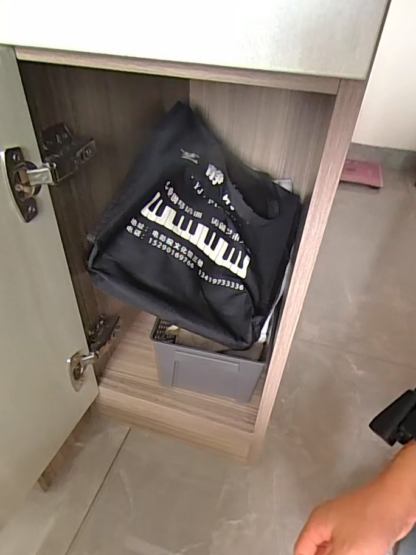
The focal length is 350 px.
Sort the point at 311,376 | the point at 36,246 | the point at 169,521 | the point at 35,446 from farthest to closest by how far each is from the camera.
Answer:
the point at 311,376 > the point at 169,521 > the point at 35,446 > the point at 36,246

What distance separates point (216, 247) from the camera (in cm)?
52.4

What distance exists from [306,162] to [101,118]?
44.3 centimetres

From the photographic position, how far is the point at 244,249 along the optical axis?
540mm

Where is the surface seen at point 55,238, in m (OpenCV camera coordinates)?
(-0.160, -0.041, 0.370)

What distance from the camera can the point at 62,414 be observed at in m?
0.467

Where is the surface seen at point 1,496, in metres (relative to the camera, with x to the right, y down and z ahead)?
(-0.227, 0.240, 0.389)

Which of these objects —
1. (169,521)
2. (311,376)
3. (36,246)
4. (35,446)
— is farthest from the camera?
(311,376)

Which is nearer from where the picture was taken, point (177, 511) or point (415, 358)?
point (177, 511)

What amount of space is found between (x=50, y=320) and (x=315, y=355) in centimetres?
54.0

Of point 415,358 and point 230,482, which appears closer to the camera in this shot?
point 230,482

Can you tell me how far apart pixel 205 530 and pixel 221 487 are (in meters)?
0.060

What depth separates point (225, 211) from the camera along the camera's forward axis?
22.44 inches

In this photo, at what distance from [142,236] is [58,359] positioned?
0.185 metres

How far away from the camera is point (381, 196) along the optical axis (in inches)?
52.80

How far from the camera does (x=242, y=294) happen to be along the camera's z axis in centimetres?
49.7

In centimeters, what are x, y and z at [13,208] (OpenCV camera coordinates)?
(-17.0, -6.0, 30.8)

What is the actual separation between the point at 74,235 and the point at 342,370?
575 mm

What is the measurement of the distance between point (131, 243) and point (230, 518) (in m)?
0.411

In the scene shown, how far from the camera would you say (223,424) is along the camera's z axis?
20.23 inches

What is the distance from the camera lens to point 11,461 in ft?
1.296

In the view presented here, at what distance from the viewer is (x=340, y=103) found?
232mm

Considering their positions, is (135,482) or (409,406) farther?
(135,482)
